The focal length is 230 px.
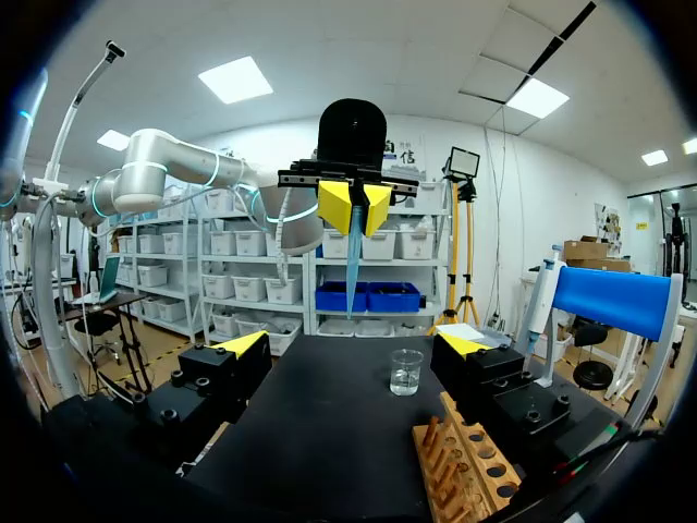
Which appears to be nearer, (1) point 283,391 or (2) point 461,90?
(1) point 283,391

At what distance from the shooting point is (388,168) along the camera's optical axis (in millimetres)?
2352

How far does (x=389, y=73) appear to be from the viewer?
162.1 cm

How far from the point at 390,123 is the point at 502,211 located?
66.51 inches

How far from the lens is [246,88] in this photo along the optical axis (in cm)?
166.5

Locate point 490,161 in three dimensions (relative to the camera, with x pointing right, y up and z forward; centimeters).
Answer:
(168.0, 113.3, 228.4)

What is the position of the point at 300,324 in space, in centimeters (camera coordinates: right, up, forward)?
(-49.1, -64.3, 201.5)

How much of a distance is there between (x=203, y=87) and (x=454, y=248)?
9.444 ft

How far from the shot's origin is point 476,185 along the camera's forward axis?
229.6 centimetres

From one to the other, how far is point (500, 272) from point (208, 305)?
3.363m

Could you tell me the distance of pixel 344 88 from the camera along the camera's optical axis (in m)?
1.898

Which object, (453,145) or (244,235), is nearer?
(244,235)

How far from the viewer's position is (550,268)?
26.4cm

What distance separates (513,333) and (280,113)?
12.799 ft

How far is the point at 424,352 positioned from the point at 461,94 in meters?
2.442

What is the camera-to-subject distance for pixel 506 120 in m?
2.004

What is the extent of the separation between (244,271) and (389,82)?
98.78 inches

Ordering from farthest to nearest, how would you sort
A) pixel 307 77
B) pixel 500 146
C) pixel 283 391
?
pixel 500 146
pixel 307 77
pixel 283 391

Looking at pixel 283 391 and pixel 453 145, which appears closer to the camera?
pixel 283 391

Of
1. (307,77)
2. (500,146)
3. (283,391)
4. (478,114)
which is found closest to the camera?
(283,391)

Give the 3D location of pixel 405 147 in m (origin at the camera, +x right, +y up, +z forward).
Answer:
(0.588, 1.199, 2.341)

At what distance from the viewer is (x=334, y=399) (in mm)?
385

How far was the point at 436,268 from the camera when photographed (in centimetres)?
226.6
